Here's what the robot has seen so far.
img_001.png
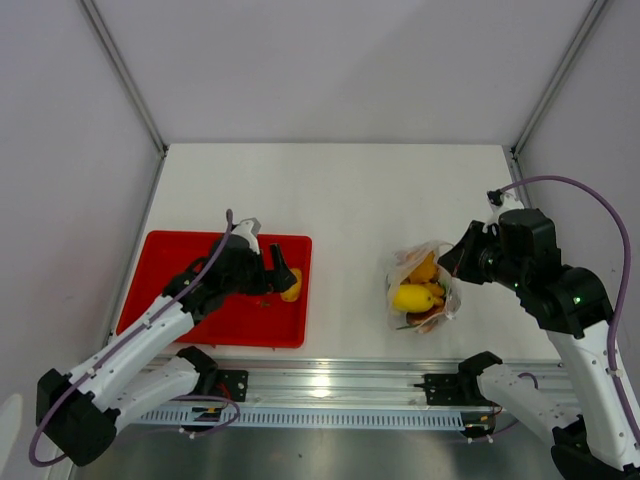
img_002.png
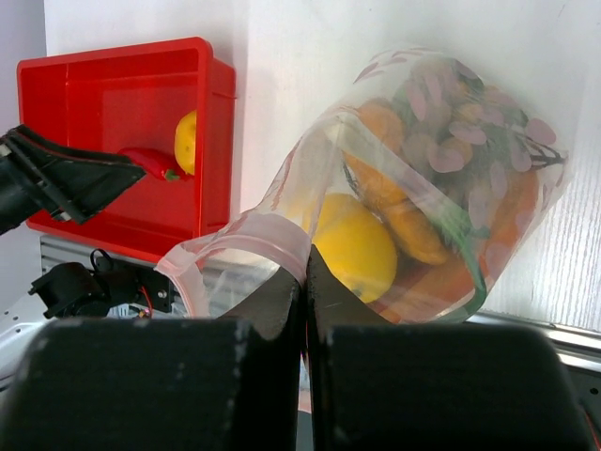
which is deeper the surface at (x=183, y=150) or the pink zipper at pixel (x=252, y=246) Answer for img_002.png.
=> the surface at (x=183, y=150)
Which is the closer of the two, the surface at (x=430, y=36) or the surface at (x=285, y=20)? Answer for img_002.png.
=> the surface at (x=430, y=36)
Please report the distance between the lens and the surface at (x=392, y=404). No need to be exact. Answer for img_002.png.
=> 33 mm
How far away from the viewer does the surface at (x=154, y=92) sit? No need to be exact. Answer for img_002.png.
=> 549 mm
